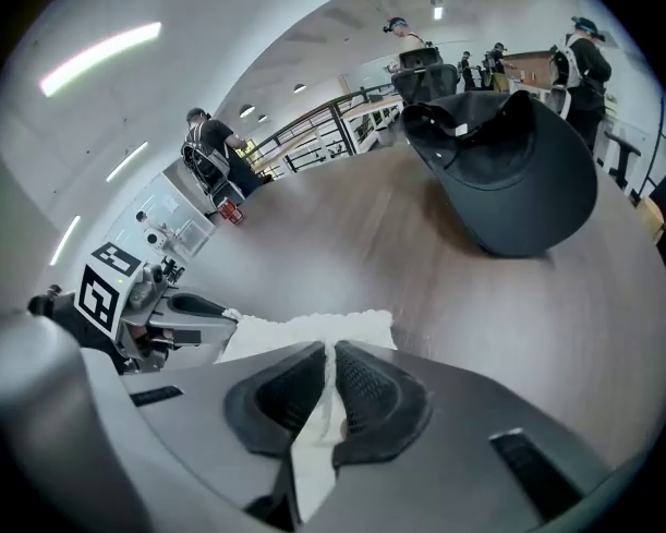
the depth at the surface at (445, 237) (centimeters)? 15.5 cm
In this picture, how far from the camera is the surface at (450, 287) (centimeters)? 12.6 cm
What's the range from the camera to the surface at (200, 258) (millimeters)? 517 mm
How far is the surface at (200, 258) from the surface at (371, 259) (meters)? 0.639 m
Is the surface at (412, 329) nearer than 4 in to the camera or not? No
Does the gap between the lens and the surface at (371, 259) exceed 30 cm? No
